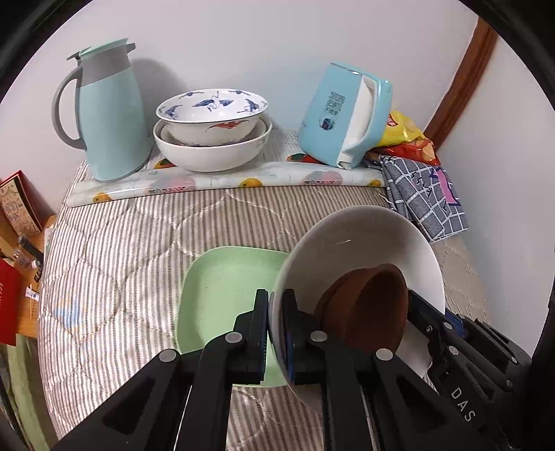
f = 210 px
1. What's the z-distance of the surface at (354, 90) from the camera?
(A) 0.136 m
(B) 0.543 m
(C) 0.272 m
(D) 0.068 m
C
2. How far off is the surface at (111, 225) from whoever took this picture?
(A) 0.365 m
(B) 0.251 m
(C) 0.173 m
(D) 0.530 m
B
3. How far does the surface at (247, 128) sit from the surface at (248, 279)?
(A) 0.109 m
(B) 0.213 m
(C) 0.417 m
(D) 0.815 m
B
4. Can you tell how far the surface at (226, 311) is from the camera?
(A) 0.445 m
(B) 0.107 m
(C) 0.219 m
C
5. Give me the range from the camera to the surface at (154, 150).
(A) 0.705 m
(B) 0.169 m
(C) 0.083 m
(D) 0.346 m
D
6. Which is the closer of the two, the surface at (230, 293) or the surface at (247, 128)?
(A) the surface at (247, 128)
(B) the surface at (230, 293)
B
7. Depth reading at the surface at (248, 279)?
(A) 0.127 m
(B) 0.454 m
(C) 0.067 m
(D) 0.240 m
D
8. Judging from the image, how far is the surface at (226, 311) from the surface at (230, 293), in m?
0.022 m
